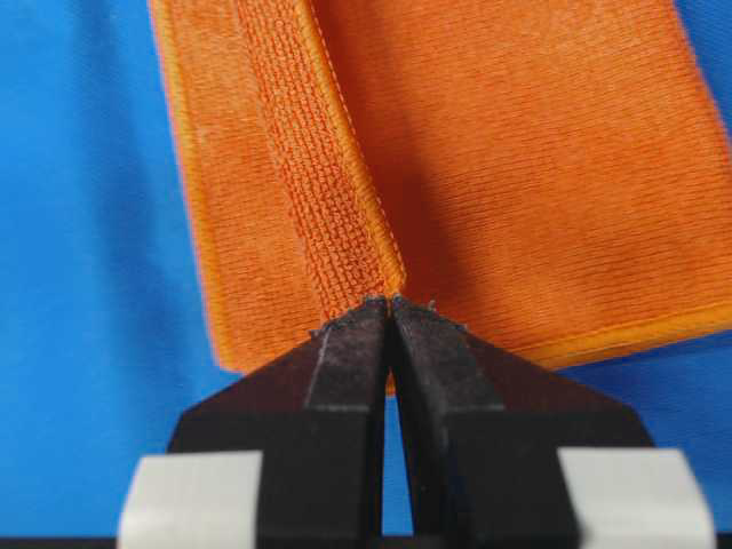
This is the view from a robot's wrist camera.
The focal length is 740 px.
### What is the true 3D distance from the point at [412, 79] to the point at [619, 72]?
53 mm

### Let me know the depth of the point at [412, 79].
199 mm

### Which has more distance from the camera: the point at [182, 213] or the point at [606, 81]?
the point at [182, 213]

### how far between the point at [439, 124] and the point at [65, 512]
155 mm

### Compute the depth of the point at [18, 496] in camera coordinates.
222 mm

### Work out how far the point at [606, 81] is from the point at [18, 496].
203 mm

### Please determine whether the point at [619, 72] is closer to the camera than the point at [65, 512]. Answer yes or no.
yes

